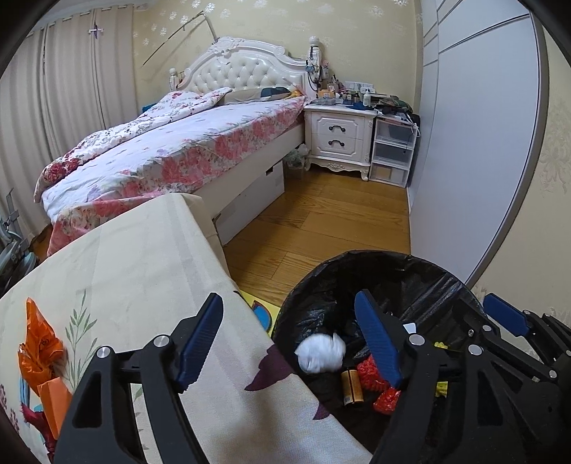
Q1. For this photo, is the counter @ (x=140, y=271) or the point at (x=108, y=314) closer to the camera?
A1. point at (x=108, y=314)

Q2. how far away is the point at (x=170, y=310) from the camera in this shot
In centimeters, please. Number only.
A2. 16

Q3. is the point at (x=371, y=341) nearer to camera compared to the point at (x=176, y=90)
A3. Yes.

Q4. Find the depth of the point at (x=333, y=89). In centimeters, please. Number only.
A4. 156

Q5. Report the depth value at the point at (x=346, y=146). In centimeters, please. Number only.
A5. 156

